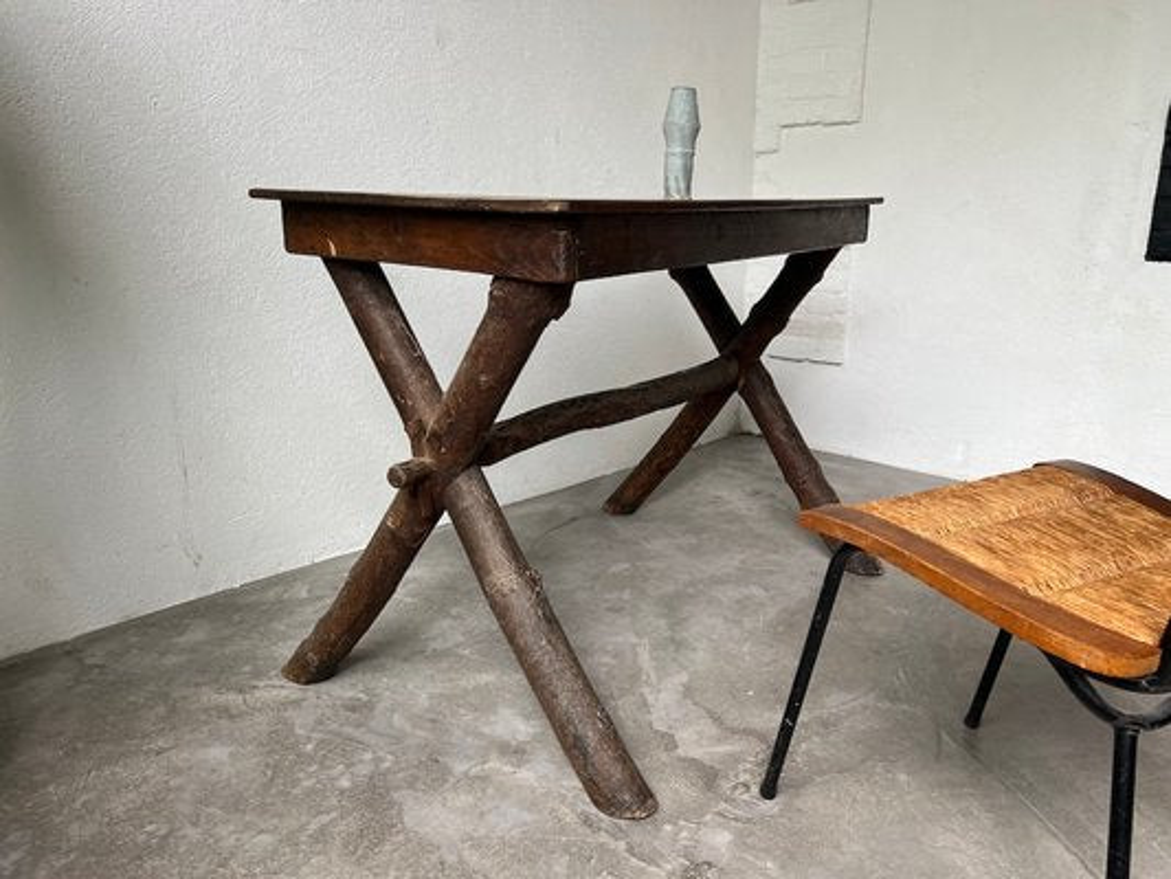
Query: How wide is the black metal stool leg at 805,666 from the gripper's point of view? I need it in m. Digits only.
Result: 0.02
Query: Distance of the black metal stool leg at 805,666 from the lens? I need it in m. Digits only.
Result: 1.83
Query: Need to know how long the black metal stool leg at 805,666 is before moving on. I need it in m. Digits only.
Result: 0.38
